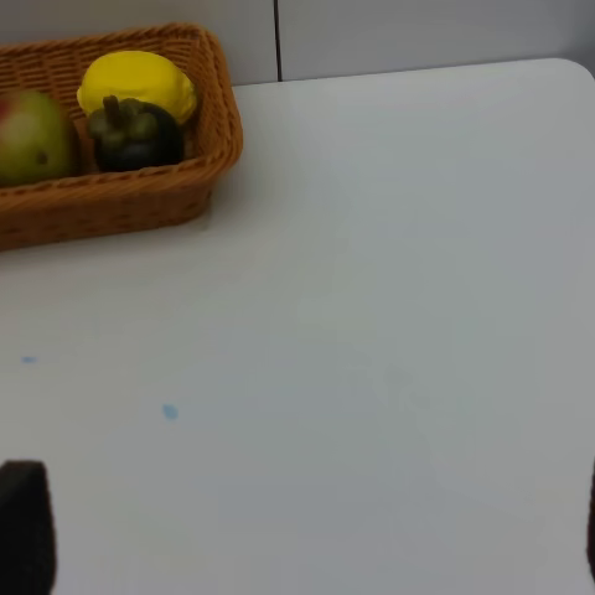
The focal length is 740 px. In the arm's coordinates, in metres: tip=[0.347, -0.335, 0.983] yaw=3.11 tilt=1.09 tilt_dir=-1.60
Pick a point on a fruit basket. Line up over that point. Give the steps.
Fruit basket: pixel (73, 205)
Spot straight below the gripper: below the image
Error right in the image ~ -0.151 m
Error up in the image ~ 0.314 m
Image right, in the arm's axes = (cos(yaw), sin(yaw)) = (cos(3.11), sin(3.11)) = (-1.000, 0.032)
Image up, in the arm's axes = (-sin(yaw), cos(yaw)) = (-0.032, -1.000)
Move = error right * image right + error up * image up = -0.151 * (-1.000, 0.032) + 0.314 * (-0.032, -1.000) = (0.141, -0.319) m
Target = tip + move = (0.347, -0.335) + (0.141, -0.319) = (0.488, -0.654) m
Length of the move = sqrt(0.141**2 + (-0.319)**2) = 0.349 m
Lined up before moving (within 0.02 m)? 0.349 >= 0.02, so no
